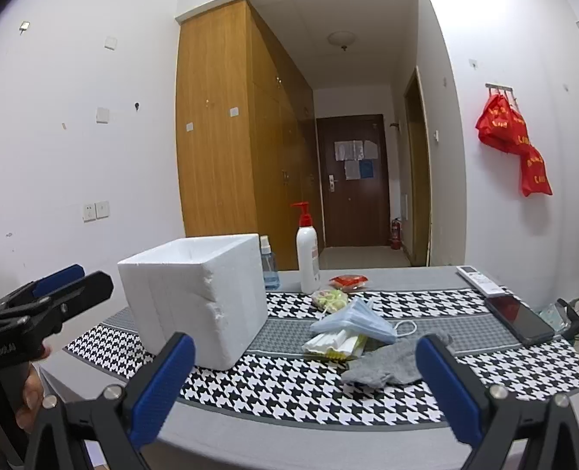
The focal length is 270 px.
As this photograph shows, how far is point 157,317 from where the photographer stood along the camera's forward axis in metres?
0.342

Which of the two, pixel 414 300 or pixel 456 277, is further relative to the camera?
pixel 456 277

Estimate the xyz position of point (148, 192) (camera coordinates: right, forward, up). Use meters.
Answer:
(-0.902, 1.511, 0.286)

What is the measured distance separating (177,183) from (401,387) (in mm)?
1889

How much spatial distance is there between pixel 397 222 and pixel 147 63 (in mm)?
3661

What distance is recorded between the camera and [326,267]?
3.253 meters

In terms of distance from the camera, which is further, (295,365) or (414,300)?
(414,300)

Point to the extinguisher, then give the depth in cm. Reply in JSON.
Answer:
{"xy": [395, 233], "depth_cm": 372.8}

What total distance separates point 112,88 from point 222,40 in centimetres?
87.2

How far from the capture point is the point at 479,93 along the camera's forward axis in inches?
42.40

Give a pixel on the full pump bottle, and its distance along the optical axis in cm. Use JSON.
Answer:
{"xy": [307, 249], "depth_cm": 56.9}

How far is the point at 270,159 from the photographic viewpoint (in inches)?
77.89

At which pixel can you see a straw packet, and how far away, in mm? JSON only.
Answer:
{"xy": [334, 345], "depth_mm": 322}

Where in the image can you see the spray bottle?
(268, 267)

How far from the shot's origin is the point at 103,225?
117.0 centimetres

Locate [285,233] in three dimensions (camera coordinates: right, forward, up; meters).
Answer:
(-0.032, 2.323, 0.011)

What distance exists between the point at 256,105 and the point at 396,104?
2444 millimetres

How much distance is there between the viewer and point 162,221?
1.640 m

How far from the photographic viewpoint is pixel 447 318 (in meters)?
0.395

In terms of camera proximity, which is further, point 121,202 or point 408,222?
point 408,222

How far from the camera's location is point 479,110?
1103 millimetres
